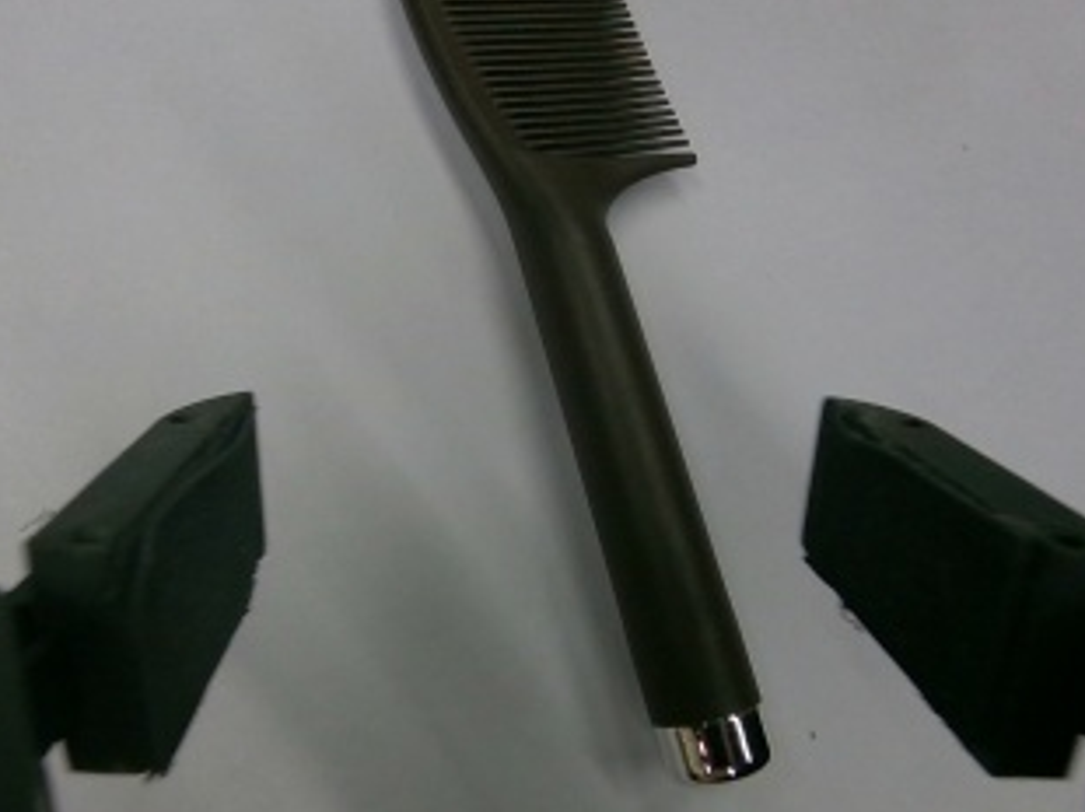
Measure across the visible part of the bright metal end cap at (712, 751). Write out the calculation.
Actual span ≈ 1.5 cm
Edge pixels: (675, 760), (764, 740)
Span in pixels = √((764 - 675)² + (760 - 740)²) = 91 px
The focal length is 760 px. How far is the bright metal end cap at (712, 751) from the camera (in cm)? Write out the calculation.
Distance from the camera = focal length · actual span / span in pixels = 760 · 1.5 / 91 = 12.5 cm
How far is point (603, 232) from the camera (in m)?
0.146
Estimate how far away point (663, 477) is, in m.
0.134
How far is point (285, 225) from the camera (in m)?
0.150
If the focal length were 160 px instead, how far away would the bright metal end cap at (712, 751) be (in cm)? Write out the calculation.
Distance from the camera = focal length · actual span / span in pixels = 160 · 1.5 / 91 = 2.6 cm
